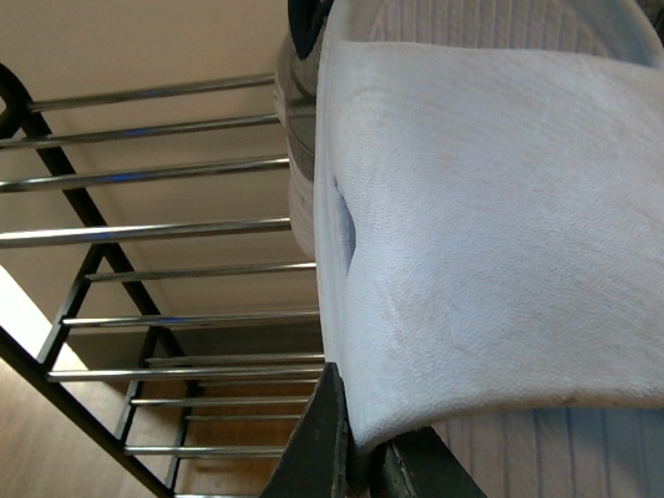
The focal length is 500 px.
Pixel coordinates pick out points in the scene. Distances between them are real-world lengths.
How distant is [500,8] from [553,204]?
0.291 ft

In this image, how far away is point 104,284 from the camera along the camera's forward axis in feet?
1.979

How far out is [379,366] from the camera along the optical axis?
0.073 metres

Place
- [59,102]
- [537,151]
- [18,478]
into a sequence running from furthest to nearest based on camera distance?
1. [18,478]
2. [59,102]
3. [537,151]

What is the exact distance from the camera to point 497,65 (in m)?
0.109

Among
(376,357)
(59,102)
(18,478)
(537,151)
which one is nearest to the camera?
(376,357)

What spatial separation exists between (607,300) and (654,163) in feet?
0.131

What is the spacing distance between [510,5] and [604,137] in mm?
68

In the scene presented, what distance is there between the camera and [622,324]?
7.4 cm

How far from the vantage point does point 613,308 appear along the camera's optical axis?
2.95 inches

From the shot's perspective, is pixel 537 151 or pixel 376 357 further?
pixel 537 151

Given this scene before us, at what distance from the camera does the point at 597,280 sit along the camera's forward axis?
7.7 centimetres

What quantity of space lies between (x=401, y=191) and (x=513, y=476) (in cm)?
7.2

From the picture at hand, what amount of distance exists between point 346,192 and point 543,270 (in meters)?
0.038

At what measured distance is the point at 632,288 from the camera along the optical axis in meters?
0.077

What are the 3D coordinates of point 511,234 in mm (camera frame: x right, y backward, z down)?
(29, -81, -2)

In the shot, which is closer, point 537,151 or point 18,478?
point 537,151

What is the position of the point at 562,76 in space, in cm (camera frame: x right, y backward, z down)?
(5.0, -11.0, -3.7)

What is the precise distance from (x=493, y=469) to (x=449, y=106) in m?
0.081

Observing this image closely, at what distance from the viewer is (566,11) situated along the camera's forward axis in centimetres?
14.8

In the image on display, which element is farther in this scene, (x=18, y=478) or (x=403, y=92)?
(x=18, y=478)

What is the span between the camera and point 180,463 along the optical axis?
677mm

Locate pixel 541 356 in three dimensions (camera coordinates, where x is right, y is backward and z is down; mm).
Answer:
(30, -70, 15)
